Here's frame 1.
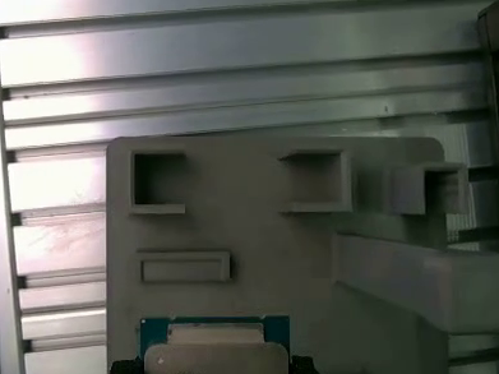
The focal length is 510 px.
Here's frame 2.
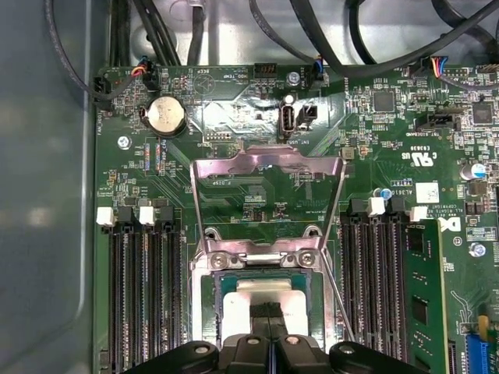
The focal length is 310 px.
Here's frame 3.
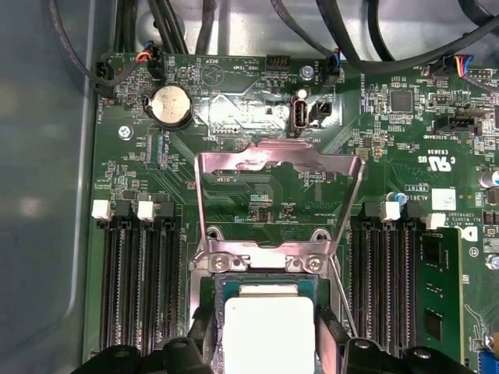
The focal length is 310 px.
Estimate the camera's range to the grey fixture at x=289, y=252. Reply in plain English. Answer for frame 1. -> The distance between the lens and the grey fixture at x=289, y=252 is 327 millimetres.
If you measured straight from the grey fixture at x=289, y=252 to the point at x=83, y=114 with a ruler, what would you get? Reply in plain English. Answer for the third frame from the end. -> Measured point to point, the grey fixture at x=289, y=252 and the point at x=83, y=114 are 157 millimetres apart.
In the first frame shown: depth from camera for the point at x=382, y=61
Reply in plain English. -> Seen from the camera, the point at x=382, y=61 lies at a depth of 348 millimetres.
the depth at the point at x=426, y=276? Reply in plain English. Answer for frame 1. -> The estimated depth of the point at x=426, y=276 from the camera is 206 millimetres.
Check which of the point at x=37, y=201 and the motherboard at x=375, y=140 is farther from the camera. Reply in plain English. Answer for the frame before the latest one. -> As for the point at x=37, y=201 and the motherboard at x=375, y=140, the farther away is the motherboard at x=375, y=140.
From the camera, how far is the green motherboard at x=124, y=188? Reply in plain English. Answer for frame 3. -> The depth of the green motherboard at x=124, y=188 is 159 millimetres.
